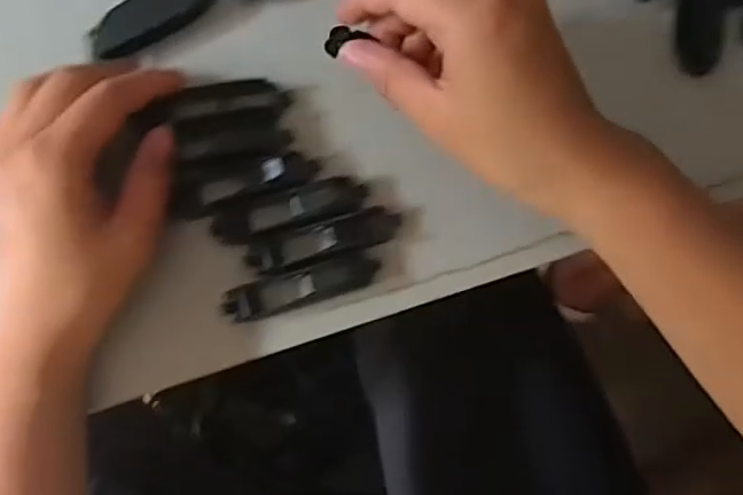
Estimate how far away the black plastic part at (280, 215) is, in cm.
30.8
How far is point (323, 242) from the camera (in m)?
0.30
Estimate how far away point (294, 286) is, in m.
0.30
